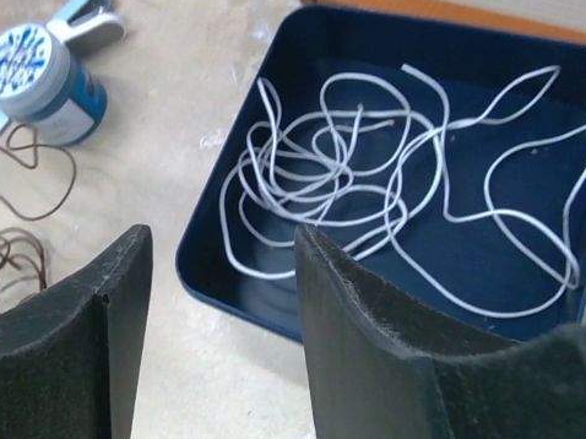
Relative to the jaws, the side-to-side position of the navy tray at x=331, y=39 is 2.7 inches to the right.
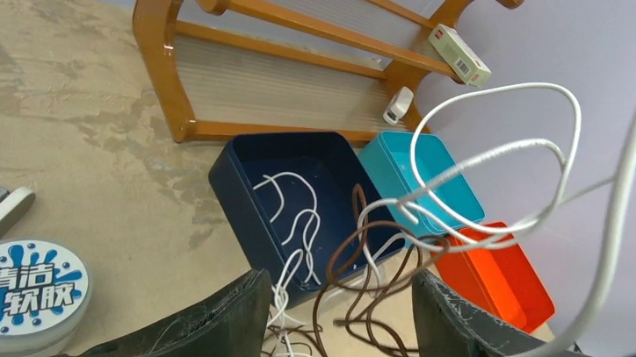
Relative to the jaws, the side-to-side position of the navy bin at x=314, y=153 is 2.2 inches to the left.
